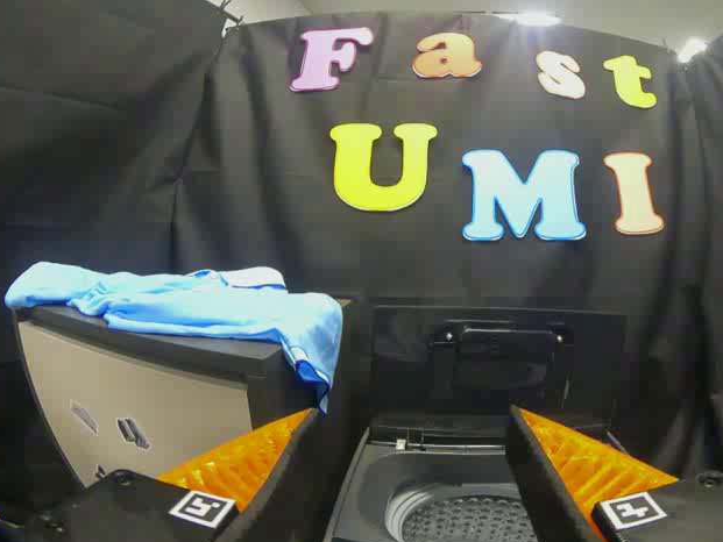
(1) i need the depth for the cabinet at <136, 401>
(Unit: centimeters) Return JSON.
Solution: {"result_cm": 30}
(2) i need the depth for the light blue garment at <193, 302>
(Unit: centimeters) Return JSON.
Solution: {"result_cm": 34}
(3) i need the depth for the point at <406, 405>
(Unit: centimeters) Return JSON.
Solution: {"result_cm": 49}
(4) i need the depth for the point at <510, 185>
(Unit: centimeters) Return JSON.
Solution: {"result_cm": 99}
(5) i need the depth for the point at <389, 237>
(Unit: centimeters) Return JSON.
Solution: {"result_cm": 108}
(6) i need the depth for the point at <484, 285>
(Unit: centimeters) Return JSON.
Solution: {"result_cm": 100}
